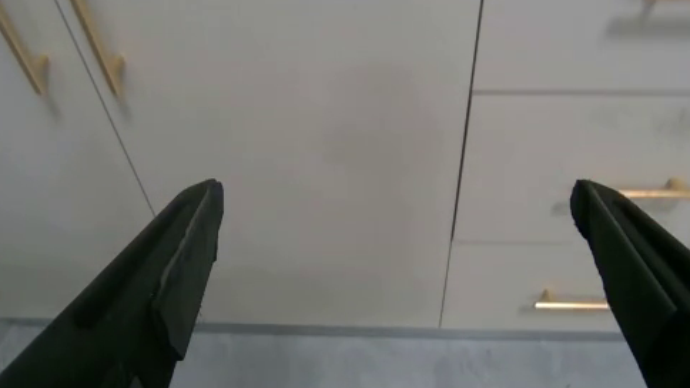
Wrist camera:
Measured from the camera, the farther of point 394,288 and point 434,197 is point 394,288.
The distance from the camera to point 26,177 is 0.56 m.
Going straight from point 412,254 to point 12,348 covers 0.77 m.
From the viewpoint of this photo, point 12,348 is 0.86 m away.
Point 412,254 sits 0.61 m from the camera.
